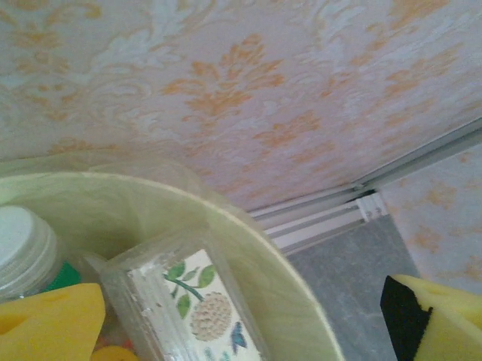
**With a horizontal ruler's zero at the left edge of the photo, which has the smaller reading, the white-capped bottle seen at (22, 248) or the flower label seen at (197, 301)?**
the white-capped bottle

**In the camera's view, which direction should the gripper travel to reach the white-capped bottle seen at (22, 248), left or right?**
left

